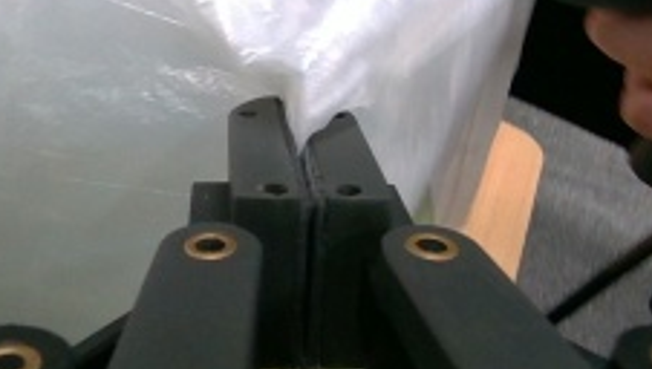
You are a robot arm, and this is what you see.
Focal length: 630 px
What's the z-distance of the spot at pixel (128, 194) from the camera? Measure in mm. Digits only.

150

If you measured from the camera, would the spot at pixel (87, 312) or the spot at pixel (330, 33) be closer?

spot at pixel (330, 33)

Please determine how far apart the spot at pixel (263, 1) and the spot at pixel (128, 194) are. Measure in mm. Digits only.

58

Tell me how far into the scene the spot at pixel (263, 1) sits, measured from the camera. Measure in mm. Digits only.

130

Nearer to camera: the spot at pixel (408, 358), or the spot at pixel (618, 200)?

spot at pixel (408, 358)

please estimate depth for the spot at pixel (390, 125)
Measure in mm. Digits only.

137

